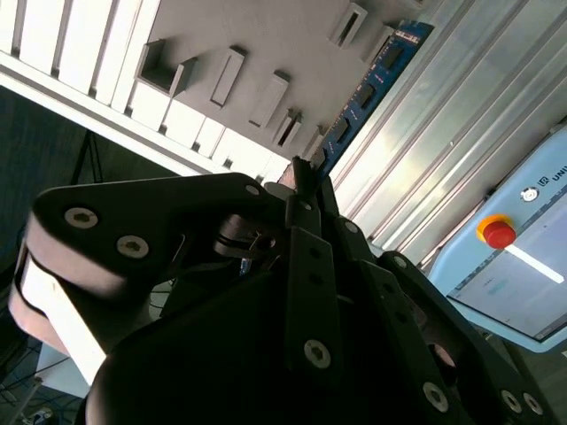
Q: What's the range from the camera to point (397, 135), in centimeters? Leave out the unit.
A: 36.9
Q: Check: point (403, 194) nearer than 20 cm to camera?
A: Nope.
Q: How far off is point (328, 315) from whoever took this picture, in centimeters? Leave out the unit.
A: 7.8
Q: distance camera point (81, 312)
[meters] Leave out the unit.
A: 0.068
